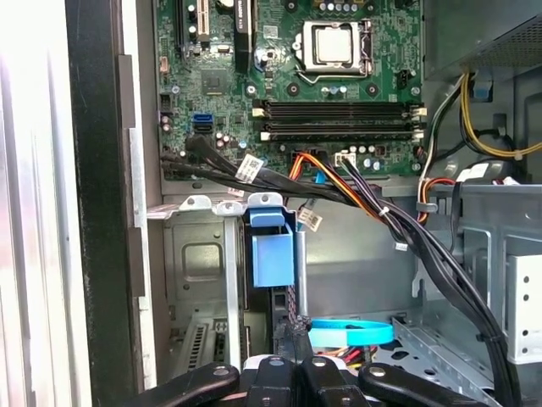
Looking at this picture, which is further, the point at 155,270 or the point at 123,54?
the point at 155,270

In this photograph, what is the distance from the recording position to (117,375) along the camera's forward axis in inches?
5.80

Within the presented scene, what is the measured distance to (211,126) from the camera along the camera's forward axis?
0.297m

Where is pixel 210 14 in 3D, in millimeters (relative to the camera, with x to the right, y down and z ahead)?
(-53, -169, 292)

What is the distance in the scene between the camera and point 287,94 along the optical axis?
30.6cm

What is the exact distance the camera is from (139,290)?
15.2 centimetres

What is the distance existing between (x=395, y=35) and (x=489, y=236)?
0.203 meters

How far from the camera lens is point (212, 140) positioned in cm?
29.8

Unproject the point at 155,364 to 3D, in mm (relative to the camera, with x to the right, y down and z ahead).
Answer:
(-55, 74, 157)

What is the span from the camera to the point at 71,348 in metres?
0.146

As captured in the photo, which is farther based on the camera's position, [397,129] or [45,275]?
[397,129]

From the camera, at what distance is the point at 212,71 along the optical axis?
0.297 metres

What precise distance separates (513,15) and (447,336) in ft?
0.843

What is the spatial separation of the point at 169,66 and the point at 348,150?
176 mm

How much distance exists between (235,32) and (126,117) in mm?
127

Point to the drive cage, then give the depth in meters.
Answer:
(204, 255), 0.321 meters

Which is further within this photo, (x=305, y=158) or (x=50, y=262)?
(x=305, y=158)

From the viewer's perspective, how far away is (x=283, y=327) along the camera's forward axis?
178 mm
